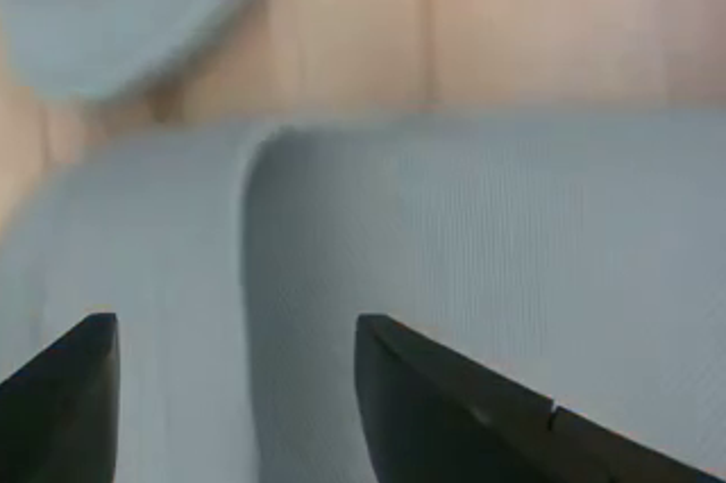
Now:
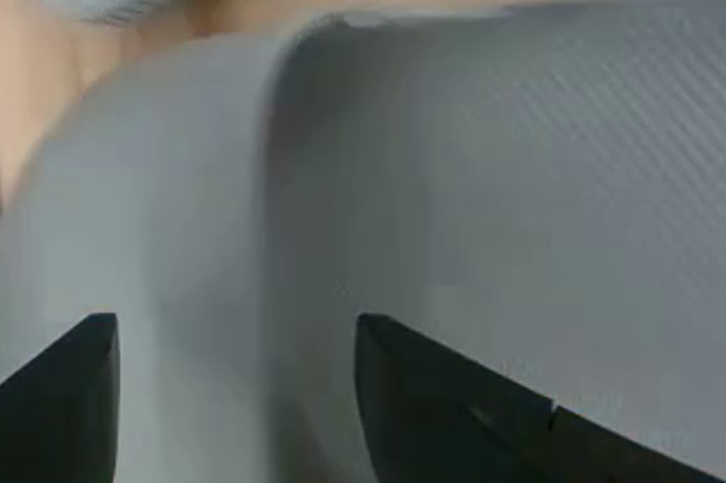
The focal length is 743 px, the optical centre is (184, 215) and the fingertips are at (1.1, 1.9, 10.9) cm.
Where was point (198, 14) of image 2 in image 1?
[155, 103]
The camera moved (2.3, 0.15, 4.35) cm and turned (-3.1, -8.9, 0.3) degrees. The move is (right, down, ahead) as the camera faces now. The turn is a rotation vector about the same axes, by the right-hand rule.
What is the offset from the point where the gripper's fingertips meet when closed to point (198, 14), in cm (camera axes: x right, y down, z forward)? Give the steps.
In image 1: (155, 103)
Lens distortion: small
With the camera's turn undone = (155, 103) rotated by (3.1, 8.9, -0.3) degrees = (270, 60)
Disparity in x = 270 − 198 = 72 px
Pixels from centre = 270 − 184 = 86 px
Depth = (focal length × move right − pixels from centre × move ahead) ÷ disparity = (743 × 2.3 − 86 × 4.35) ÷ 72 = (1708.9 − 374.1) ÷ 72 = 1334.8 ÷ 72 = 18.5 cm
Right of the camera = (x − centre x) × depth ÷ focal length = (198 − 184) × 18.5 ÷ 743 = 0.3 cm
Down from the camera = (y − centre y) × depth ÷ focal length = (14 − 215) × 18.5 ÷ 743 = -5.0 cm
Offset = (right, down, depth) − fingertips = (0.3, -5.0, 18.5) − (1.1, 1.9, 10.9) = (-0.8, -6.9, 7.6) cm
Between the fingers? no
